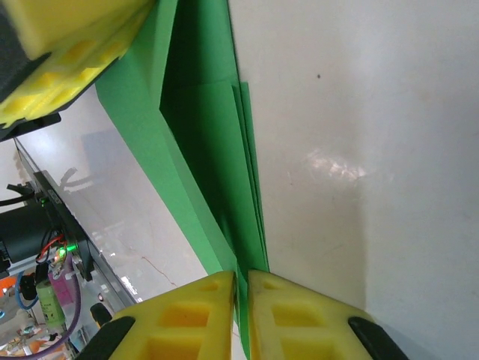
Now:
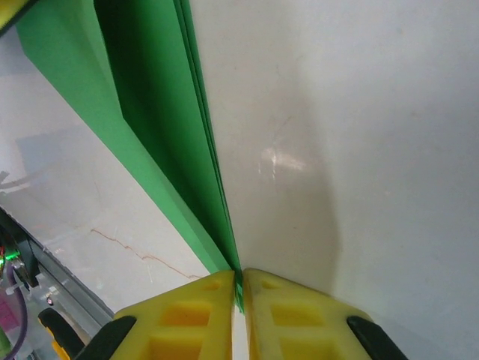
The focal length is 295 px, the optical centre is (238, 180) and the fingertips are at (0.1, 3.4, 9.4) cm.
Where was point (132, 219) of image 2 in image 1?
[180, 264]
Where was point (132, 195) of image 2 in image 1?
[181, 244]
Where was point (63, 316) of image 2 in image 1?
[110, 312]
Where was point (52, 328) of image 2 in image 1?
[100, 322]
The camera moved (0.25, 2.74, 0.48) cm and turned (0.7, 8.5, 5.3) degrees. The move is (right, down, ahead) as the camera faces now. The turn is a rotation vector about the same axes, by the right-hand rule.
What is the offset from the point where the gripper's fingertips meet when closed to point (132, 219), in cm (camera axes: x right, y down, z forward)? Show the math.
In image 1: (180, 264)
Lens distortion: small
Corrected for the turn = (180, 264) rotated by (-0.7, -8.5, -5.3) degrees = (141, 279)
Disparity in y = 279 − 219 = 60 px
Pixels from centre = 279 − 180 = 99 px
Depth = (focal length × move down − pixels from centre × move ahead) ÷ disparity = (295 × 2.74 − 99 × 0.48) ÷ 60 = (808.3 − 47.52) ÷ 60 = 760.78 ÷ 60 = 12.7 cm
Right of the camera = (x − centre x) × depth ÷ focal length = (132 − 238) × 12.7 ÷ 295 = -4.6 cm
Down from the camera = (y − centre y) × depth ÷ focal length = (219 − 180) × 12.7 ÷ 295 = 1.7 cm
Offset = (right, down, depth) − fingertips = (-4.6, 1.7, 12.7) − (0.1, 3.4, 9.4) = (-4.7, -1.7, 3.3) cm
If I closed now, would that point be between the fingertips? no
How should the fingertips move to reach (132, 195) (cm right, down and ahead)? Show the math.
In image 1: (181, 244)
Lens distortion: small
Corrected for the turn = (181, 244) rotated by (-0.7, -8.5, -5.3) degrees = (140, 258)
Disparity in y = 258 − 195 = 63 px
Pixels from centre = 258 − 180 = 78 px
Depth = (focal length × move down − pixels from centre × move ahead) ÷ disparity = (295 × 2.74 − 78 × 0.48) ÷ 63 = (808.3 − 37.44) ÷ 63 = 770.86 ÷ 63 = 12.2 cm
Right of the camera = (x − centre x) × depth ÷ focal length = (132 − 238) × 12.2 ÷ 295 = -4.4 cm
Down from the camera = (y − centre y) × depth ÷ focal length = (195 − 180) × 12.2 ÷ 295 = 0.6 cm
Offset = (right, down, depth) − fingertips = (-4.4, 0.6, 12.2) − (0.1, 3.4, 9.4) = (-4.5, -2.8, 2.8) cm
If I closed now, would that point be between the fingertips? no
